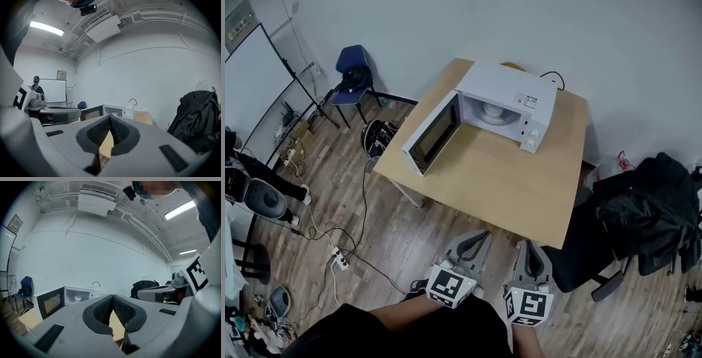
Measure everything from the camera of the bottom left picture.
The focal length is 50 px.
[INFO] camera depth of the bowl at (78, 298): 519 millimetres
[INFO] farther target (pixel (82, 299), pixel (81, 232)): Pixel (81, 232)
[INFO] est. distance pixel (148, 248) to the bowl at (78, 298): 2937 millimetres
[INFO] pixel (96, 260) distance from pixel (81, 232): 824 millimetres
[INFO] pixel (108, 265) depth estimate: 1215 millimetres
